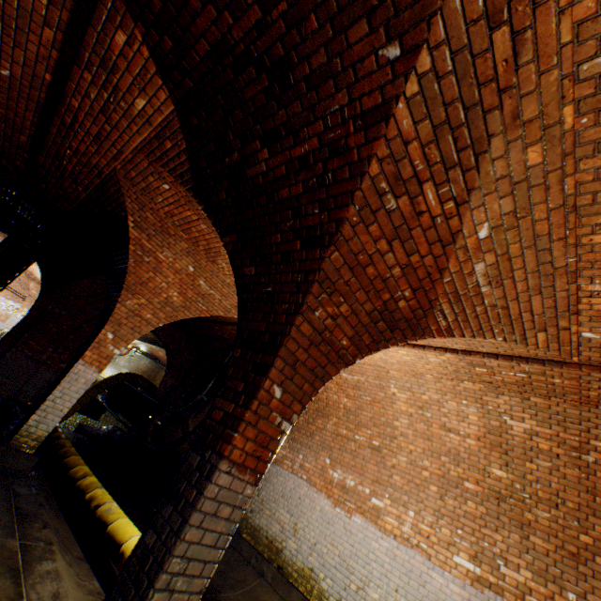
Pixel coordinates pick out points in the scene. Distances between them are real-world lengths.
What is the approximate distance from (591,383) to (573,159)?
283 centimetres

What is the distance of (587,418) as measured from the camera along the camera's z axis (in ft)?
13.1

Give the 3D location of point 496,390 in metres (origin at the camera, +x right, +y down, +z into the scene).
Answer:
(3.00, 1.37, 4.60)

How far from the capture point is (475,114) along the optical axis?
1.85m

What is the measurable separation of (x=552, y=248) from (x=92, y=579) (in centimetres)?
654

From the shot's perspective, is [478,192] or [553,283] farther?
[553,283]

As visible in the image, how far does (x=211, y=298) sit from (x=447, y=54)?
5.63 metres

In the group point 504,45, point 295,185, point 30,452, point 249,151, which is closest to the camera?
point 504,45

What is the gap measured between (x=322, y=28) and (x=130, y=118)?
244cm

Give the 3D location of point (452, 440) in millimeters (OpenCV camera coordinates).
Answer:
(2730, 2528, 5410)

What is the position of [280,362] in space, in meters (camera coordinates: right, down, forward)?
(-0.17, 0.51, 2.51)

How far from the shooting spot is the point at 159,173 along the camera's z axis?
159 inches

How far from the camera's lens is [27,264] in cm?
1198

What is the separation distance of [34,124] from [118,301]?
120 inches

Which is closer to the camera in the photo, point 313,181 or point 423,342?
point 313,181

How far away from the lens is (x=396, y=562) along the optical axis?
17.2 ft

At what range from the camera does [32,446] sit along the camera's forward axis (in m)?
5.25

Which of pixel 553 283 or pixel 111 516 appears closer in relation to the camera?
pixel 553 283

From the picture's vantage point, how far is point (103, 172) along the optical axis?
450 cm

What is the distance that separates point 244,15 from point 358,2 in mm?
769

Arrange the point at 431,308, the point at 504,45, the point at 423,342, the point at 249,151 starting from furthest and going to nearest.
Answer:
the point at 423,342, the point at 431,308, the point at 249,151, the point at 504,45

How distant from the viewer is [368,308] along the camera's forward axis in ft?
9.14

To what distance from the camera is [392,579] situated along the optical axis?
5.12m
